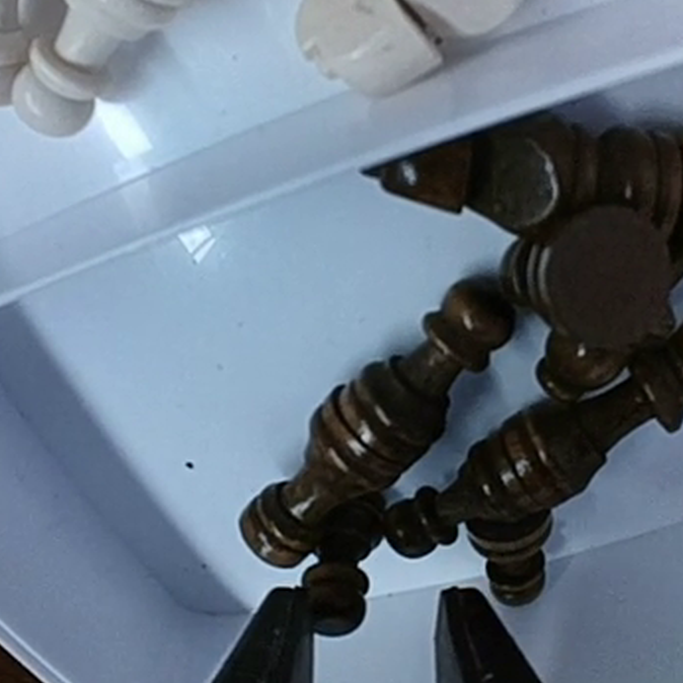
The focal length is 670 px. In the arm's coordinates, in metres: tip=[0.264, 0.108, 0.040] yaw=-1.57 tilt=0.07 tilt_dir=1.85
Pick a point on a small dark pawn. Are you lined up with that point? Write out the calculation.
Small dark pawn: pixel (338, 585)
Spot straight below the gripper: (380, 541)
Offset right in the picture ≈ -0.006 m
Offset up in the picture ≈ -0.002 m
Picture right, in the arm's axes = (cos(yaw), sin(yaw)) = (cos(-1.57), sin(-1.57)) = (0.001, -1.000)
Picture up, in the arm's axes = (-sin(yaw), cos(yaw)) = (1.000, 0.001)
Move = offset right * picture right + offset up * picture up = -0.006 * (0.001, -1.000) + (-0.002) * (1.000, 0.001) = (-0.002, 0.006) m
New position = tip + move = (0.264, 0.108) + (-0.002, 0.006) = (0.262, 0.114) m
Distance to move = sqrt((-0.002)^2 + 0.006^2) = 0.006 m
Lined up (within 0.02 m)? 0.006 < 0.02, so yes
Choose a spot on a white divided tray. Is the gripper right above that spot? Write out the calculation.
White divided tray: pixel (66, 451)
Spot straight below the gripper: (380, 541)
Offset right in the picture ≈ -0.063 m
Offset up in the picture ≈ 0.005 m
Picture right, in the arm's axes = (cos(yaw), sin(yaw)) = (cos(-1.57), sin(-1.57)) = (0.001, -1.000)
Picture up, in the arm's axes = (-sin(yaw), cos(yaw)) = (1.000, 0.001)
Move = offset right * picture right + offset up * picture up = -0.063 * (0.001, -1.000) + 0.005 * (1.000, 0.001) = (0.005, 0.063) m
New position = tip + move = (0.264, 0.108) + (0.005, 0.063) = (0.269, 0.171) m
Distance to move = sqrt(0.005^2 + 0.063^2) = 0.063 m
Lined up (within 0.02 m)? 0.063 >= 0.02, so no
